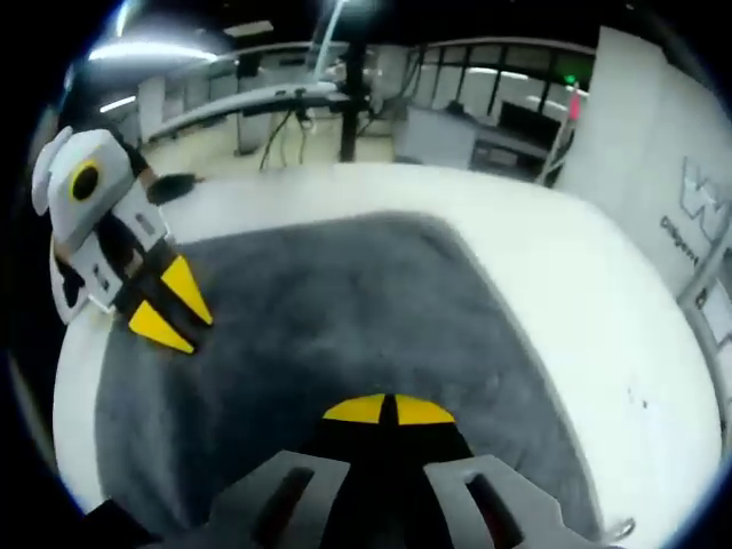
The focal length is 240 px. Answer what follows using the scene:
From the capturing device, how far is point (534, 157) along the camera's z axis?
1679 millimetres

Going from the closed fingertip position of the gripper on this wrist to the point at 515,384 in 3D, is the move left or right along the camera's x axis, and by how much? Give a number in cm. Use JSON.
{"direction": "right", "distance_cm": 7.4}

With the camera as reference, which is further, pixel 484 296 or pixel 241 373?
pixel 484 296

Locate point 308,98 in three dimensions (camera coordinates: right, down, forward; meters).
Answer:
(-0.093, -0.236, 0.228)

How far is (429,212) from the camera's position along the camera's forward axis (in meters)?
0.27

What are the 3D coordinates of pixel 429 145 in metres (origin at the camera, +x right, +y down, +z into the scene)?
(0.439, -1.298, 1.955)

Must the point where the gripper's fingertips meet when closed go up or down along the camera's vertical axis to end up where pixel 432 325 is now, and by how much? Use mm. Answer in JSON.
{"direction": "up", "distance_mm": 29}

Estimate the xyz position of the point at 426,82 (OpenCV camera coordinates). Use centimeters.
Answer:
(85.2, -394.2, 343.0)

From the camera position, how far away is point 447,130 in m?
1.68

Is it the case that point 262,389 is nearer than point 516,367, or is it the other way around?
point 262,389

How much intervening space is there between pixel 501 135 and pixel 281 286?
2074mm

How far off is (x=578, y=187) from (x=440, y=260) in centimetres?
238.6

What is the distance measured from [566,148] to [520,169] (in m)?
0.57

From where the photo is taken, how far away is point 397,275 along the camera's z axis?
18.5 centimetres

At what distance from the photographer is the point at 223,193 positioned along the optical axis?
0.25 m

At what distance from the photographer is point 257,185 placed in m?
0.27

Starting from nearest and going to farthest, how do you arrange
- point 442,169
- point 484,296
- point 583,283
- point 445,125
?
point 484,296 < point 583,283 < point 442,169 < point 445,125

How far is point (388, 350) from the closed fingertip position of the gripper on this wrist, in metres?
0.02

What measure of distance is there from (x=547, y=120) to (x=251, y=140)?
370.3 centimetres

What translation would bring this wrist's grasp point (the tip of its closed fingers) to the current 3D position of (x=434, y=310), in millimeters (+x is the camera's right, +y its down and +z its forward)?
(25, -38, 38)

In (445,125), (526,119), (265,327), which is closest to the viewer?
(265,327)

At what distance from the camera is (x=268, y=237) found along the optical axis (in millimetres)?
198

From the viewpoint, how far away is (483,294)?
18.3 centimetres

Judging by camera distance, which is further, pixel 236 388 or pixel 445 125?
pixel 445 125

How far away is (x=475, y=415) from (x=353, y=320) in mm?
94

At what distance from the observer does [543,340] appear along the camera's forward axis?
0.527 feet

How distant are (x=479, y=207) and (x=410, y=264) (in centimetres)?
18.4
